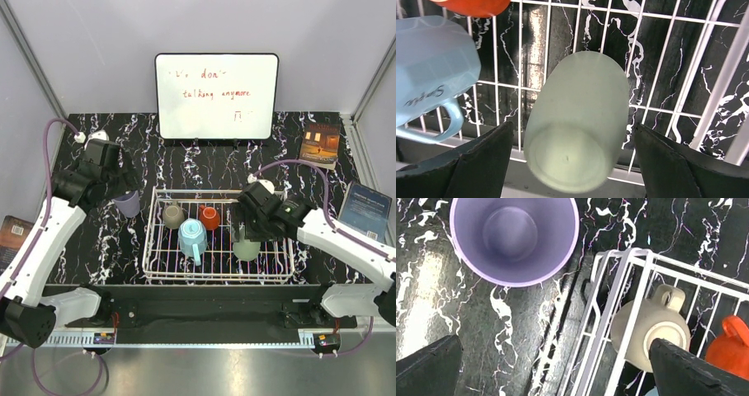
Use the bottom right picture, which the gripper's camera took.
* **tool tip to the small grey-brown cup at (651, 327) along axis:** 3.5 inches.
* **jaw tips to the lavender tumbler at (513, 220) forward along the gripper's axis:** 8.2 inches.
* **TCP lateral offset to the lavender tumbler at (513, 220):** 1.9 inches to the left.
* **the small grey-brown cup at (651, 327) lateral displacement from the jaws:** 3.1 inches to the right.
